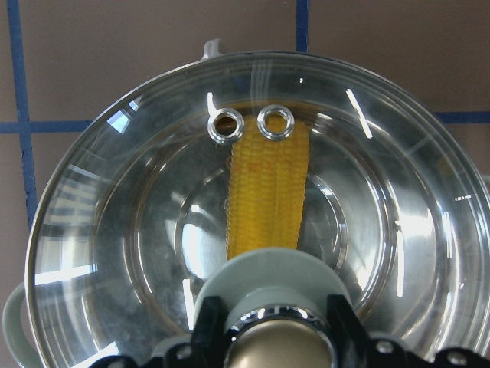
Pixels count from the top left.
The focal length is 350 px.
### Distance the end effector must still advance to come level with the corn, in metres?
0.065m

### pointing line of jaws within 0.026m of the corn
no

